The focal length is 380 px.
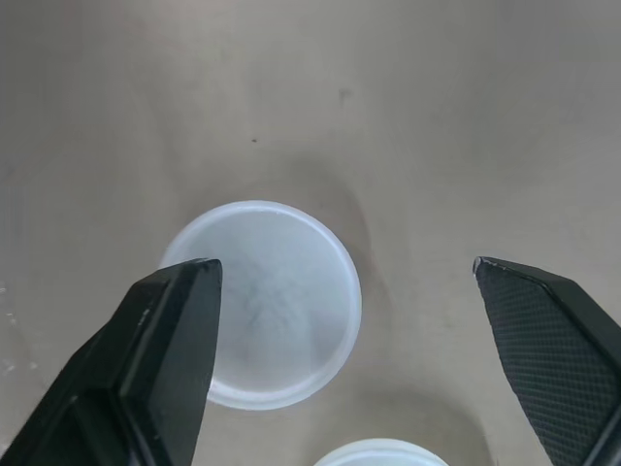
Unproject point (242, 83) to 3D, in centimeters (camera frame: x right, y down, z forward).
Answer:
(-2.4, -5.2, 13.1)

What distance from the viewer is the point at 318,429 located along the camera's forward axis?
0.122 meters

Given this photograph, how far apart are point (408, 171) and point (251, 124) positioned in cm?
5.6

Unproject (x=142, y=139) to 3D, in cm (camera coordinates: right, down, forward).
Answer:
(-5.9, -3.3, 13.1)

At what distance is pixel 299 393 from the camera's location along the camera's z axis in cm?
11.9

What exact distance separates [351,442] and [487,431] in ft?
0.146

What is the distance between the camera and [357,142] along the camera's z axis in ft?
0.424

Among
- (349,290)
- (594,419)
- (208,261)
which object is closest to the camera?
(594,419)

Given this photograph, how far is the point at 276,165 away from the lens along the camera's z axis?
12.9 centimetres

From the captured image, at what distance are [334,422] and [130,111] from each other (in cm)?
12.6

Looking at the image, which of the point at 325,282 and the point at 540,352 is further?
the point at 325,282

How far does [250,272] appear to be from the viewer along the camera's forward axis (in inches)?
4.80

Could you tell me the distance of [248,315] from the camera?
121 mm

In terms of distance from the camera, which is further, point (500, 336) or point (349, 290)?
point (349, 290)

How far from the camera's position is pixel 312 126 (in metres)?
0.130

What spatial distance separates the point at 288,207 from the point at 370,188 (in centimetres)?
2.9

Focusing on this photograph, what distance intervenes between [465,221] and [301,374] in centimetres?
7.4

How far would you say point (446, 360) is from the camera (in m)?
0.124

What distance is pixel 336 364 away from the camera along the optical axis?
121 mm

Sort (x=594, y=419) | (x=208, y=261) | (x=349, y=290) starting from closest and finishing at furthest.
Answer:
1. (x=594, y=419)
2. (x=208, y=261)
3. (x=349, y=290)

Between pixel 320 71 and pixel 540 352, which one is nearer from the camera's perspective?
pixel 540 352

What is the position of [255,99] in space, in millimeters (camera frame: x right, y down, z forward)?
(-19, -47, 131)
